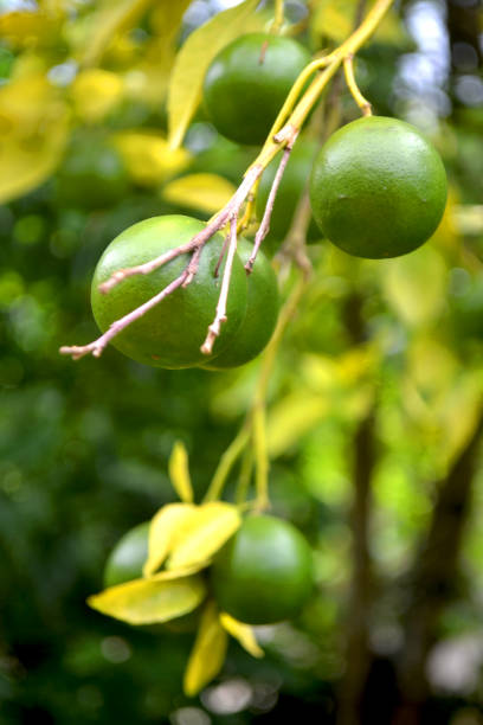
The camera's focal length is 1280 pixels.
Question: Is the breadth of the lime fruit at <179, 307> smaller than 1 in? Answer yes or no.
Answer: no

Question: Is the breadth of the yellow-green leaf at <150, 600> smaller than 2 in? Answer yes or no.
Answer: yes

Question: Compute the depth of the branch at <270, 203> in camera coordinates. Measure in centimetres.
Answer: Somewhere near 48.3 cm.

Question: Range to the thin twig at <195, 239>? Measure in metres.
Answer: Depth: 0.482 m.

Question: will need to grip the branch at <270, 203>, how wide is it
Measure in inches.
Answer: Looks like 0.1 in.

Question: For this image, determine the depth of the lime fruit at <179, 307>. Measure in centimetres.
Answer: Depth: 50.2 cm.

